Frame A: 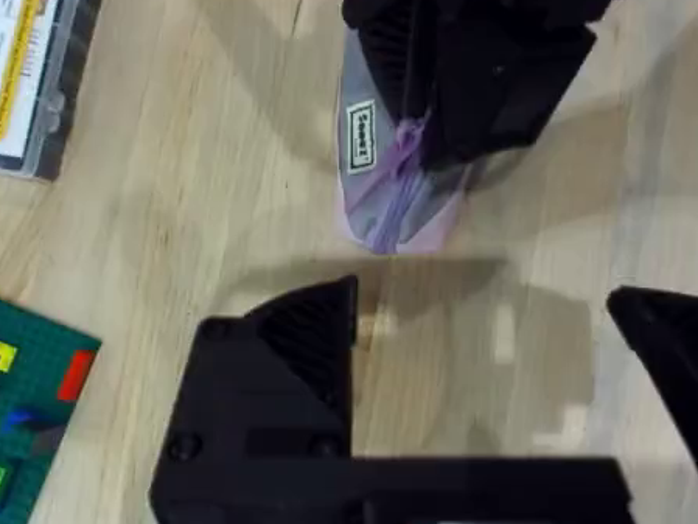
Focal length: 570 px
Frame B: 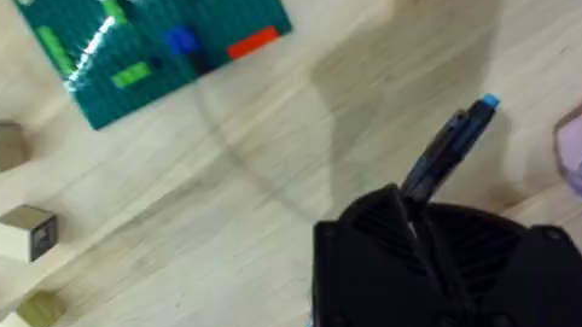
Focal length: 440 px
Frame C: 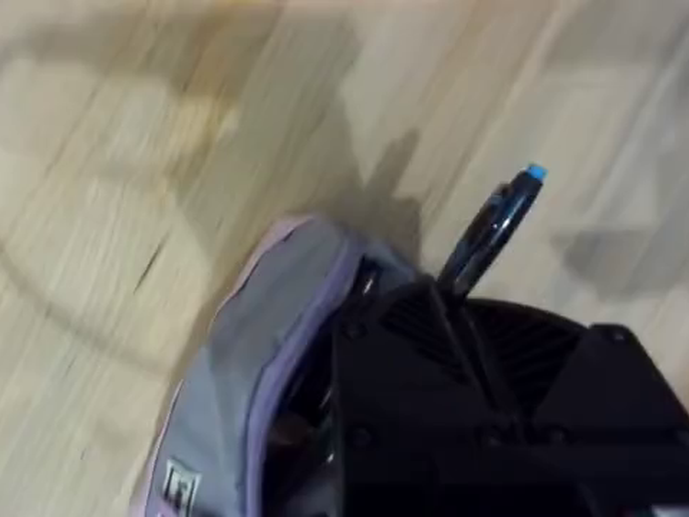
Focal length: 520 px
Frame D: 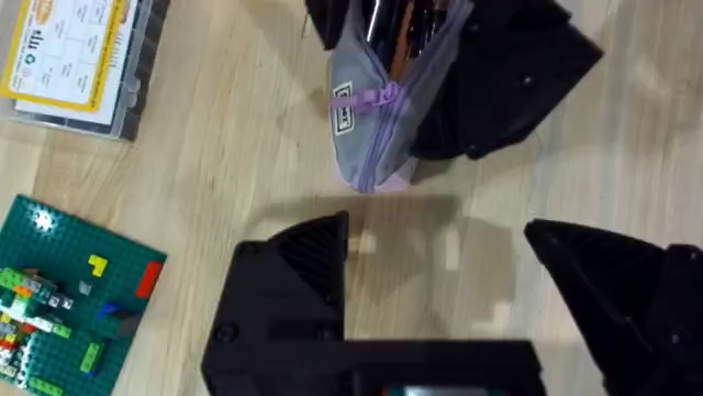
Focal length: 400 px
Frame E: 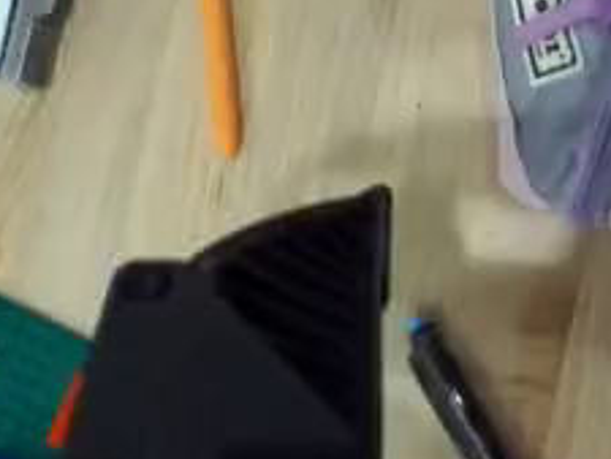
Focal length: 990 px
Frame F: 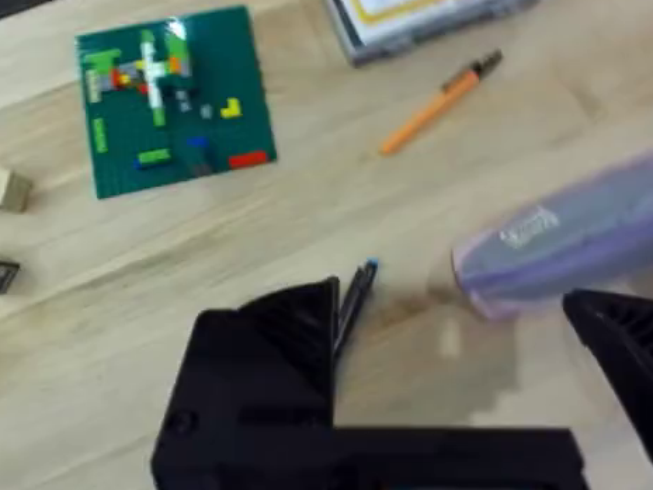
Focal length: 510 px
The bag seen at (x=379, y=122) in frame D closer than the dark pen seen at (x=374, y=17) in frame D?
Yes
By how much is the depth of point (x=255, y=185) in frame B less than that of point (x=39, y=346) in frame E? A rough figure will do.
4 in
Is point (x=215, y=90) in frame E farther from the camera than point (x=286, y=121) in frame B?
Yes
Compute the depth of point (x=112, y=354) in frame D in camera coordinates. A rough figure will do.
14 in
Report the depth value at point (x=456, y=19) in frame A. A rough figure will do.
8 in
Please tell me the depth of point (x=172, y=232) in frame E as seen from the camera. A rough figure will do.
16 in
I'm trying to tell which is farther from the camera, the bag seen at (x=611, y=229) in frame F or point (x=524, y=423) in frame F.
Point (x=524, y=423) in frame F
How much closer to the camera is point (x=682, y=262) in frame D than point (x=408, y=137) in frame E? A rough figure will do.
9 in
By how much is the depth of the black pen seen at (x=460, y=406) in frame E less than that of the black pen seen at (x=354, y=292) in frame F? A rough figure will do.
2 in
